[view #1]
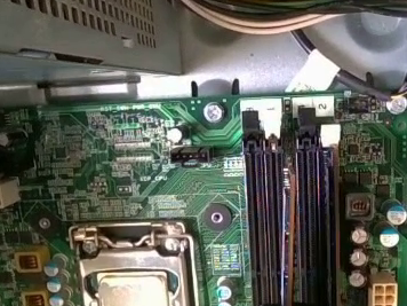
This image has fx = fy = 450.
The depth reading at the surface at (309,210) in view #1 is 165 millimeters.
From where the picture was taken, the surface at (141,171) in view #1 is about 192 millimeters away.
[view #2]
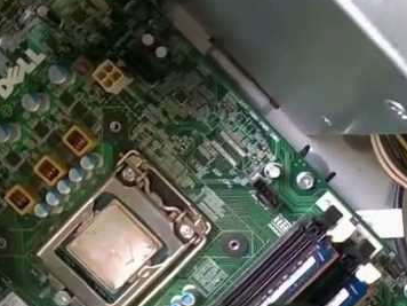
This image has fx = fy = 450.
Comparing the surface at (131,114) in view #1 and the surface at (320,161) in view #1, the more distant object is the surface at (131,114) in view #1.
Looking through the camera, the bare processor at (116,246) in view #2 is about 203 millimeters away.
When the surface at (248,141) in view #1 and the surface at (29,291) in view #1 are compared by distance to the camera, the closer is the surface at (248,141) in view #1.
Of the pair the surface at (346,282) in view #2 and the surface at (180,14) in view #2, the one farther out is the surface at (180,14) in view #2.
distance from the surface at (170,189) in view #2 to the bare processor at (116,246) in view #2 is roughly 35 millimeters
